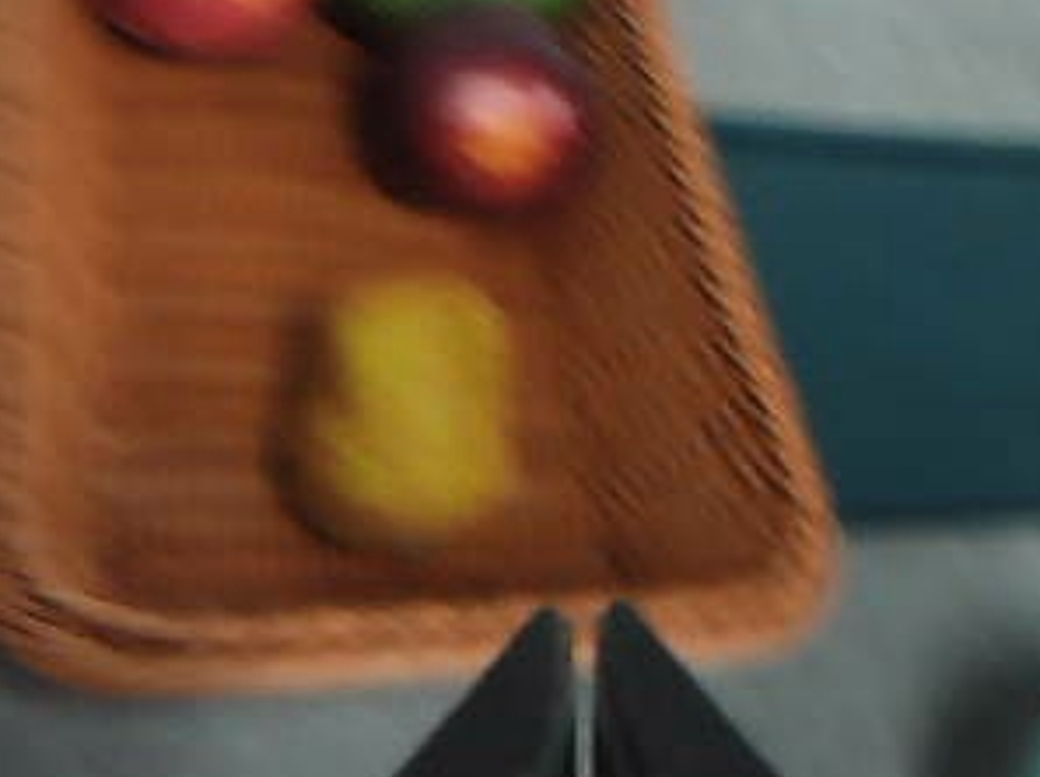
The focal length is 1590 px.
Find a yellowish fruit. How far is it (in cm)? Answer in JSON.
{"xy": [404, 418], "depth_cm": 36.2}
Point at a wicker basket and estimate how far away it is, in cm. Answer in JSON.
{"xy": [138, 481], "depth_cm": 37.9}
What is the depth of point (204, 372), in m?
0.41
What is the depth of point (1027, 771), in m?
0.44
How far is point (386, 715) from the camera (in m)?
0.38
